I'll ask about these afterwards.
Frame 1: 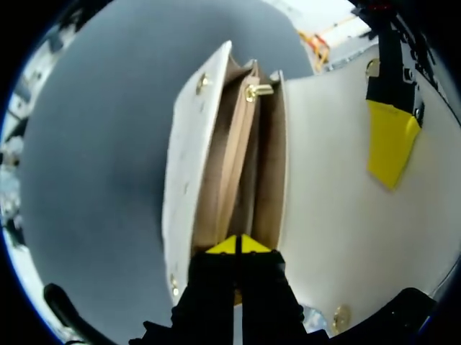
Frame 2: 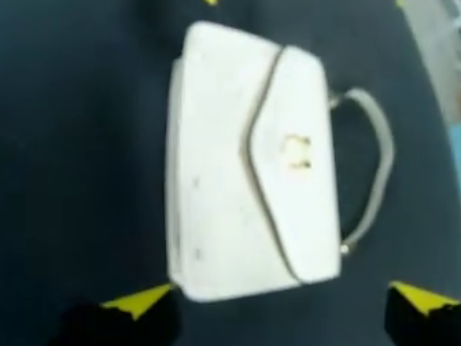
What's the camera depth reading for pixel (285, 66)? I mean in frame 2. 23.1 centimeters from the camera.
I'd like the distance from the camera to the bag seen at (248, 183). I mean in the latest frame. About 20.0 centimeters from the camera.
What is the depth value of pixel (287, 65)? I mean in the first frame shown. Somewhere near 30.8 centimeters.
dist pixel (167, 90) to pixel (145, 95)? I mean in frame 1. approx 3.2 centimeters
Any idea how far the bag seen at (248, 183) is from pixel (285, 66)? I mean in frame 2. Straight line: 10.6 centimeters.
